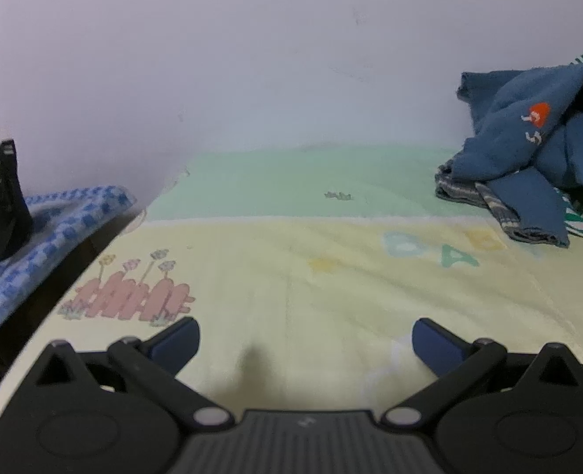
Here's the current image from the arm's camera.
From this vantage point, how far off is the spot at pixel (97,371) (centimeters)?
8.3 centimetres.
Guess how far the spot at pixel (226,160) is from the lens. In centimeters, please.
51.9 centimetres.
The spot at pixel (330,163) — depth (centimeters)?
47.0 centimetres.
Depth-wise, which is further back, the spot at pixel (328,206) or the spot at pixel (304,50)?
The spot at pixel (304,50).
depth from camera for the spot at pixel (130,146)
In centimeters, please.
56.0 centimetres.
